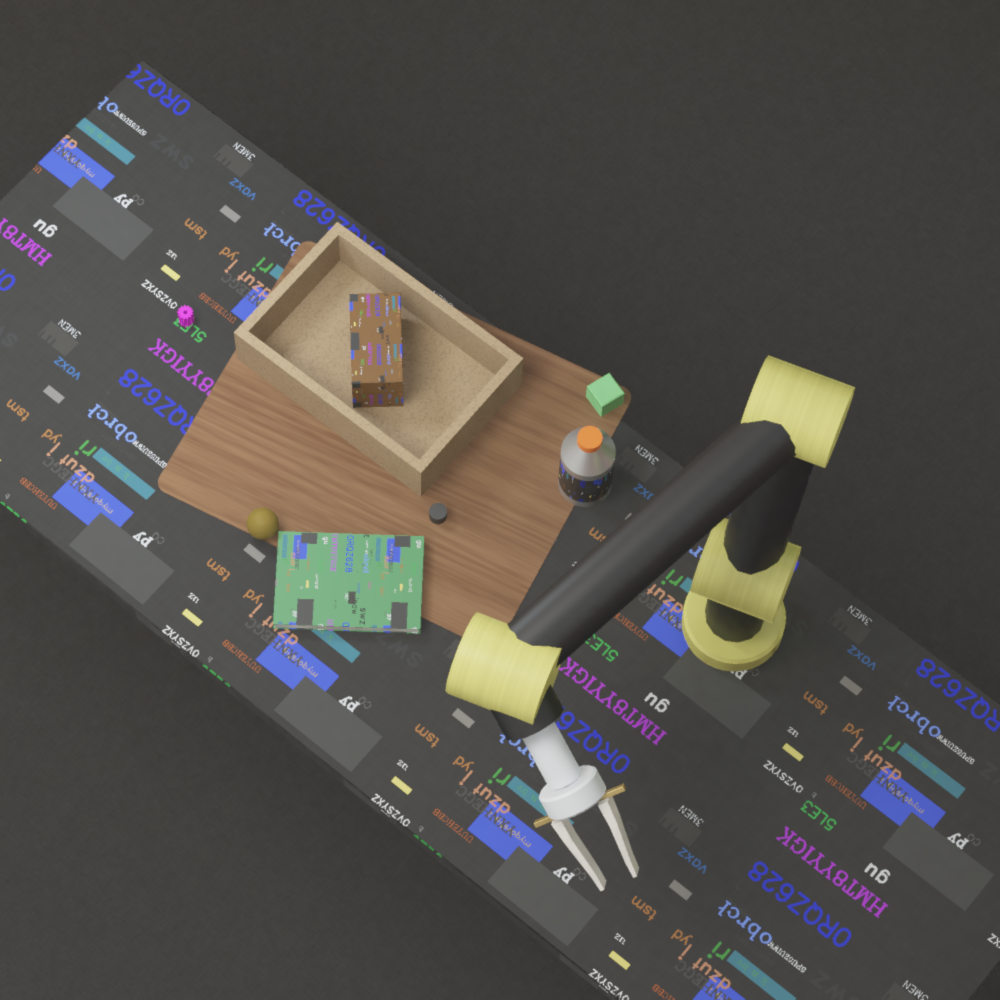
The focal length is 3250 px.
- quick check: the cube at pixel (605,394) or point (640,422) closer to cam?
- the cube at pixel (605,394)
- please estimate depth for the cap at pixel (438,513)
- 13.2 feet
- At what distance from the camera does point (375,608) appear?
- 13.0 feet
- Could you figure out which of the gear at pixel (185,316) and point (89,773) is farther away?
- point (89,773)
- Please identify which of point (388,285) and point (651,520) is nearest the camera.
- point (651,520)
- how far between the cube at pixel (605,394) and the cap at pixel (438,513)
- 0.9 feet
